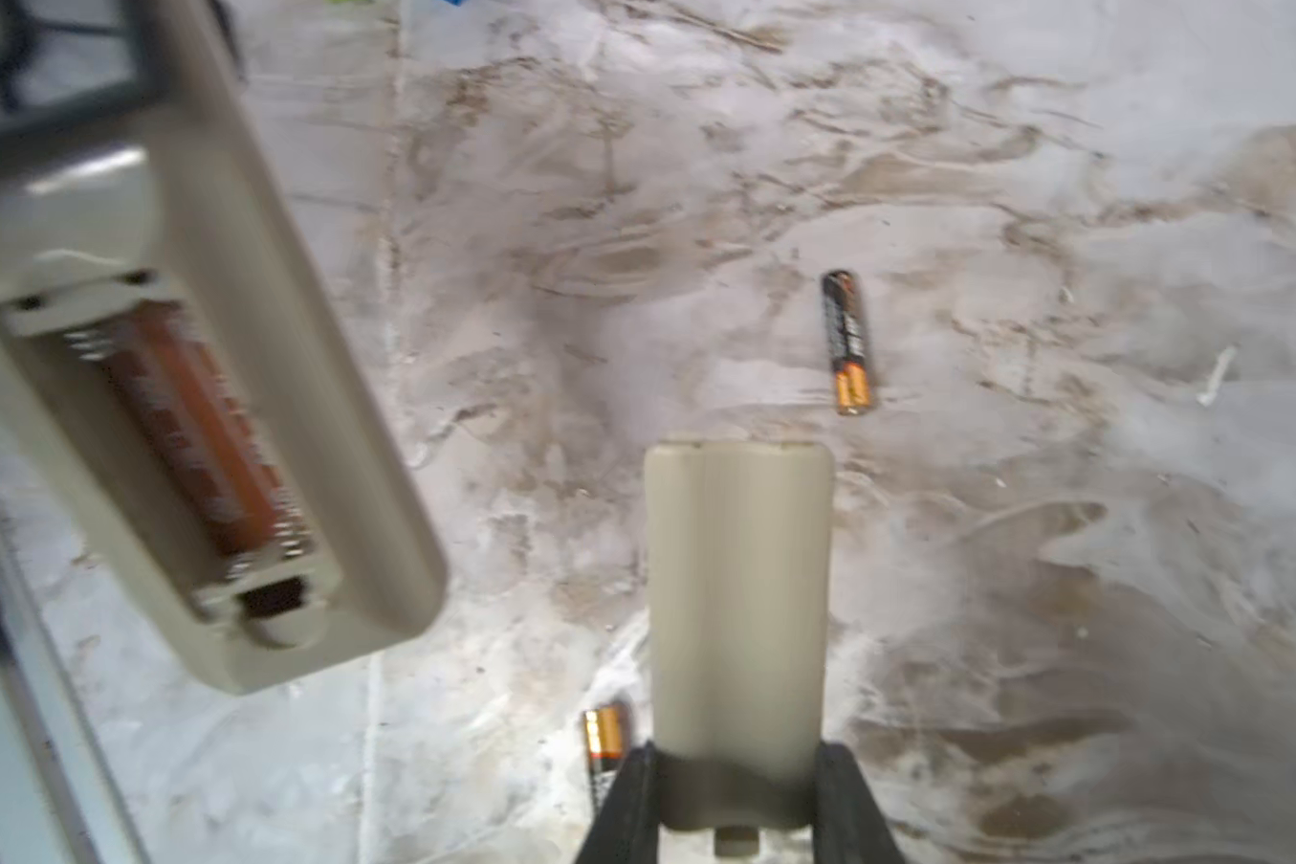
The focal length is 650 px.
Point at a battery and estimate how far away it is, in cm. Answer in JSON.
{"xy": [844, 320], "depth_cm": 19.6}
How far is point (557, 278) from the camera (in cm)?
23.5
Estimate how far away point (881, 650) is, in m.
0.17
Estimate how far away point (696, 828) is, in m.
0.09
